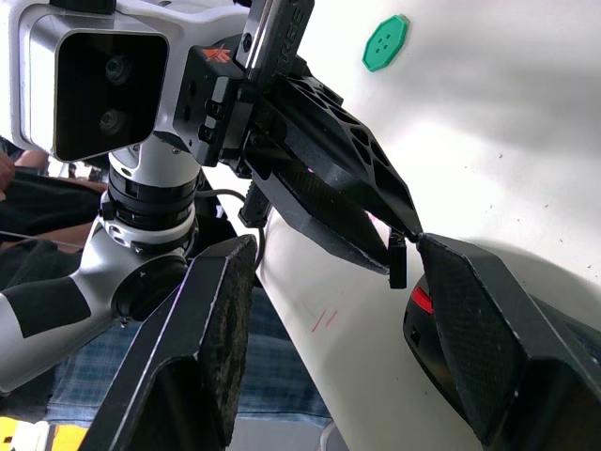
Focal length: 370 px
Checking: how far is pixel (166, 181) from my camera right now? Approximately 9.5 inches
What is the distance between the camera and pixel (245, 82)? Approximately 5.0 inches
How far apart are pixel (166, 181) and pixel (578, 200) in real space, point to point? Approximately 8.8 inches
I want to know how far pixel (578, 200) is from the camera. Approximately 6.2 inches
